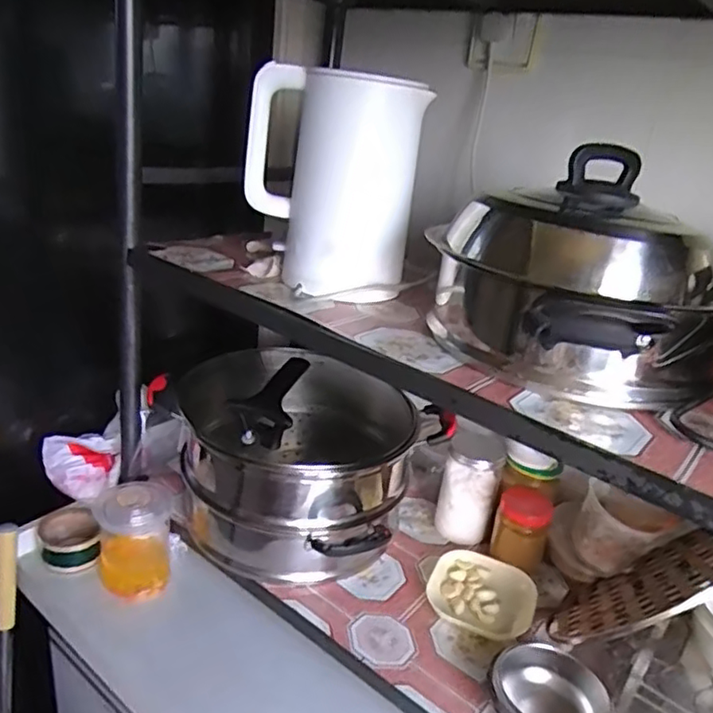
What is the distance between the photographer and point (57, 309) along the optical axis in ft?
3.769

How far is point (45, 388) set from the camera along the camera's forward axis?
1.179 m

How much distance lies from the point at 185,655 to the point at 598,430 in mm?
657

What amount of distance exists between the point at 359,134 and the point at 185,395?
0.484 metres

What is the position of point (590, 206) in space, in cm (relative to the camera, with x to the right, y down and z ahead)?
(22.8, -14.6, 60.4)

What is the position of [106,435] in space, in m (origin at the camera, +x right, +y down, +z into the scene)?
(-0.405, 0.128, 1.005)

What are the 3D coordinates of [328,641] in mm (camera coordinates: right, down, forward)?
(-34, 343, 748)

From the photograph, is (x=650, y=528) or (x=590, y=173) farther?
(x=650, y=528)

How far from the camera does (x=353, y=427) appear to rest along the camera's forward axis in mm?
998

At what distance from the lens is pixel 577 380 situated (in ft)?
1.911

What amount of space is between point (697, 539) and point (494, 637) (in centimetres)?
32.3

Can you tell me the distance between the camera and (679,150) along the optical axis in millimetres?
877

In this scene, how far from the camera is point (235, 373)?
1001 mm

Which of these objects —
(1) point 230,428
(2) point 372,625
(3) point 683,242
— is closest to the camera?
(3) point 683,242

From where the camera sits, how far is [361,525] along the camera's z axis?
0.803 metres

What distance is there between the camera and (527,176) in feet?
3.034

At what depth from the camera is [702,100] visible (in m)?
0.830

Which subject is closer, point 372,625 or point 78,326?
point 372,625

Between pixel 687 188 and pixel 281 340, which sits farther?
pixel 281 340

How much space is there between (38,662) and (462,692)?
105.7 cm

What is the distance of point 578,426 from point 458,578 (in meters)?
0.424

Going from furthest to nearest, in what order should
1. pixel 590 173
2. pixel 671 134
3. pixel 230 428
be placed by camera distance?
pixel 230 428 → pixel 671 134 → pixel 590 173

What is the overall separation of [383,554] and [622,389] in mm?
457
